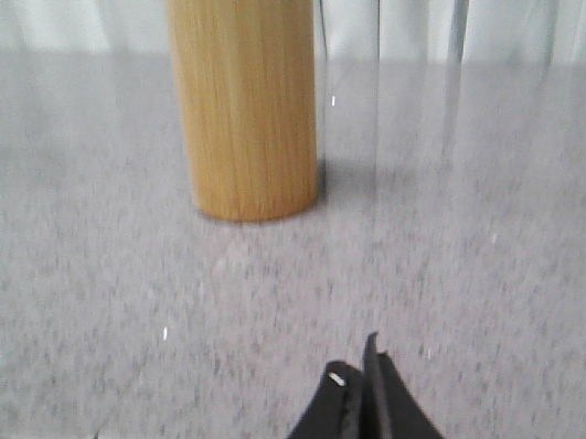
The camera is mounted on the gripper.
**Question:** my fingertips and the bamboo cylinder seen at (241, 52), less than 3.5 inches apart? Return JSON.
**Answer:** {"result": false}

